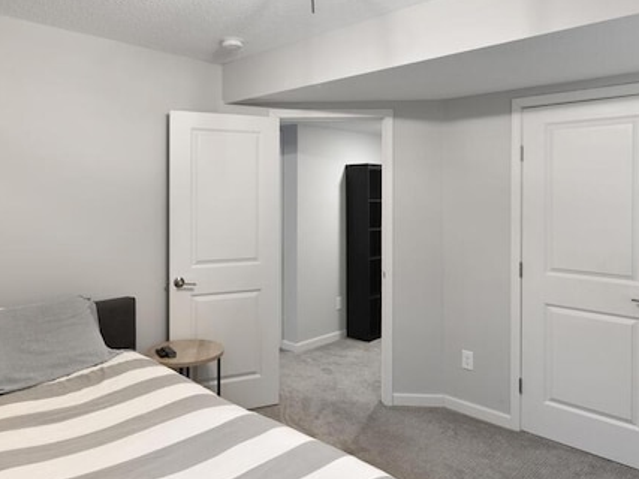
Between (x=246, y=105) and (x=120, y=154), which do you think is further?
(x=246, y=105)

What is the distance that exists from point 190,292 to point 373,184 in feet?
8.45

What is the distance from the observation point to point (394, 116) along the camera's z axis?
3465 mm

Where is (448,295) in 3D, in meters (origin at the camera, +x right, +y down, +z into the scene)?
(0.89, 0.39, 3.53)

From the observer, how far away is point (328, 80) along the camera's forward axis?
283cm

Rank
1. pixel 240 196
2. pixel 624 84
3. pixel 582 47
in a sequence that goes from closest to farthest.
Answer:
pixel 582 47, pixel 624 84, pixel 240 196

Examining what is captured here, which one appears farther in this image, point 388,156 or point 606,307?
point 388,156

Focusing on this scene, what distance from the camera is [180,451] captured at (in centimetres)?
154

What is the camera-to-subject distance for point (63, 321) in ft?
7.74

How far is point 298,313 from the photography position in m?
4.77

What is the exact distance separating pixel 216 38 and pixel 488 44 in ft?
5.08

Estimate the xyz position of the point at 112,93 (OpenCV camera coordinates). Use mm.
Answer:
(-1241, -875, 2919)

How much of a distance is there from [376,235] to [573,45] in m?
3.15

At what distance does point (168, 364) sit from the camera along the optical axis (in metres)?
2.69

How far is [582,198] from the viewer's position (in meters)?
2.91

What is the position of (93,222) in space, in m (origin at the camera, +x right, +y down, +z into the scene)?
(-1.33, -0.10, 2.87)

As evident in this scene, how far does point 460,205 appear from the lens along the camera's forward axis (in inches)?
135

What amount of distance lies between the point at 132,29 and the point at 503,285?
8.89 feet

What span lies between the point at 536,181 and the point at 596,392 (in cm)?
125

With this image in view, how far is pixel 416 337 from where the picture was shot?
3.55 metres

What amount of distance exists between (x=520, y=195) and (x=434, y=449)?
5.28ft

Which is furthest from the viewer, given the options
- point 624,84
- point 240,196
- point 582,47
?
point 240,196

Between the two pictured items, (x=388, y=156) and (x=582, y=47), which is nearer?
(x=582, y=47)
